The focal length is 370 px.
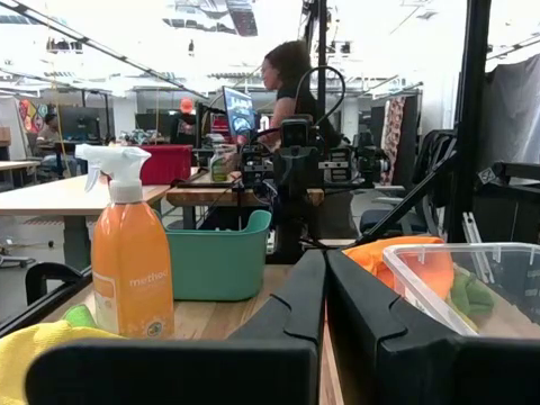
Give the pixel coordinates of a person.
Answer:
[289, 79]

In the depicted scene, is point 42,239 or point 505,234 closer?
point 505,234

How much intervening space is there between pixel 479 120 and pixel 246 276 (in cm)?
55.6

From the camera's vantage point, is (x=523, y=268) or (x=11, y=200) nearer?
(x=523, y=268)

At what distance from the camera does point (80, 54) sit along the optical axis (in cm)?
508.5

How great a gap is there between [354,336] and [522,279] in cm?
41.4

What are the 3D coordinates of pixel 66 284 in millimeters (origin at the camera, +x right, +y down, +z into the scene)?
(-352, 142, 653)

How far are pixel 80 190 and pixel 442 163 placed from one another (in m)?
1.791

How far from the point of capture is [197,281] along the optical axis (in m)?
0.595

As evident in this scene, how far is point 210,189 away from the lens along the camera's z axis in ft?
6.423

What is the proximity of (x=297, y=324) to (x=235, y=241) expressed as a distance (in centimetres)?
51.2

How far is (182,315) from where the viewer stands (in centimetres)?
56.8

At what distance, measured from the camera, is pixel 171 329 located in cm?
45.0

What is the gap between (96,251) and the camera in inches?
16.14

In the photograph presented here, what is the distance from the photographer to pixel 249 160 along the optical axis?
0.645 meters

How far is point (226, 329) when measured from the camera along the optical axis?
1.731 ft

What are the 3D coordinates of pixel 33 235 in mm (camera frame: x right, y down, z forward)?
(-2411, 341, 3853)

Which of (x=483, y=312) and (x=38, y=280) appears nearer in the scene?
(x=483, y=312)
